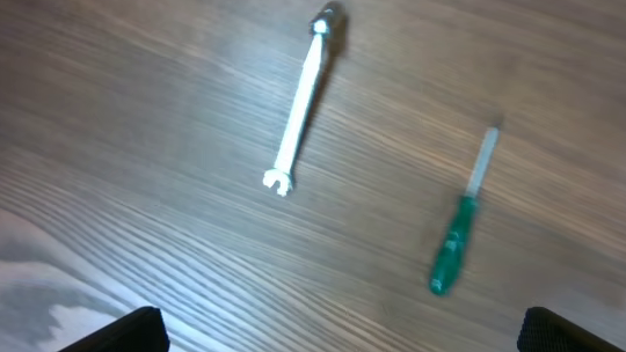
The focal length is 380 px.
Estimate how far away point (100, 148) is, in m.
0.30
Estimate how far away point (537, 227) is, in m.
0.27
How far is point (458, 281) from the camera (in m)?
0.28
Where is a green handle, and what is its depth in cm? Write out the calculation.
Position in the image: (450, 259)
Endpoints: (438, 295), (470, 197)
Span in pixels = √((470 − 438)² + (295 − 197)²) = 103 px
Physical span ≈ 7.3 cm
Depth = focal length × physical span ÷ span in pixels = 380 × 7.3 ÷ 103 = 26.9 cm
